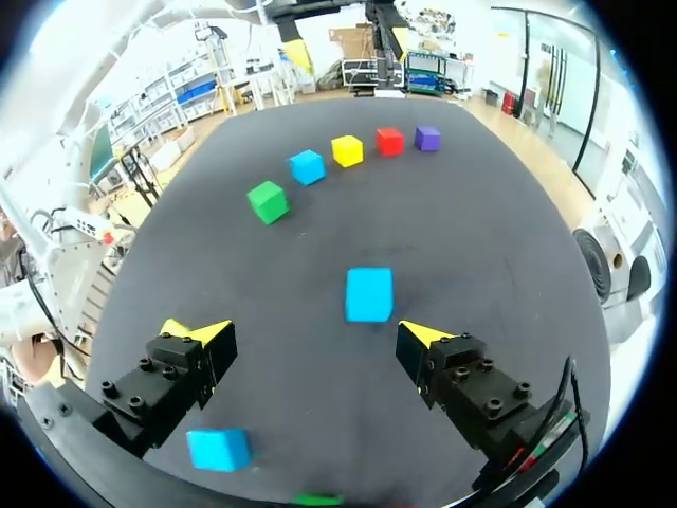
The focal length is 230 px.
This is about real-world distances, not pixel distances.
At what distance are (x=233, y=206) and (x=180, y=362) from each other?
237mm

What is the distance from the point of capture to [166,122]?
333.4 cm

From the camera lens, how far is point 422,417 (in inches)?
4.30

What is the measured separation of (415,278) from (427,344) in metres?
0.111

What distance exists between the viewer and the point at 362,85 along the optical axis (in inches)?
110.10

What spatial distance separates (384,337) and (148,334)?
9.08 inches

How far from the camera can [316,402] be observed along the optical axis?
0.128 metres

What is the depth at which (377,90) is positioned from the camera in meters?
2.023

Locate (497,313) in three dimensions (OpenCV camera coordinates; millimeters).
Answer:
(150, 59, 143)

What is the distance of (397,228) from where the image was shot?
0.702 ft

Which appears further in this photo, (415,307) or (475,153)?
(475,153)

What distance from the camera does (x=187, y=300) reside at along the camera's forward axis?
0.190 metres

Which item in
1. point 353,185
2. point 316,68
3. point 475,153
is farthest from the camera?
point 316,68

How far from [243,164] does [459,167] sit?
0.333 metres

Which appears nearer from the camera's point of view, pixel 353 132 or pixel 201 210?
pixel 201 210

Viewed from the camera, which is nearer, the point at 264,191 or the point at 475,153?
the point at 264,191

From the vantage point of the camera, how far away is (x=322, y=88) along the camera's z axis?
3223 mm

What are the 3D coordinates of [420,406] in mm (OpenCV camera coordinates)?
(67, 112, 115)

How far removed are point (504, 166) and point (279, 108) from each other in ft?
1.735

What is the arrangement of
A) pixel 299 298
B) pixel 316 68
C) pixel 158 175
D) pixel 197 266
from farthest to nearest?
pixel 316 68 → pixel 158 175 → pixel 197 266 → pixel 299 298

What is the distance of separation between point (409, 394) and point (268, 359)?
10.8 centimetres

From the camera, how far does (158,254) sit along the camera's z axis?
0.235 meters

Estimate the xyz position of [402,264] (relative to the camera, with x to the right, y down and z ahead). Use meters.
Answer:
(0.070, 0.016, 0.188)
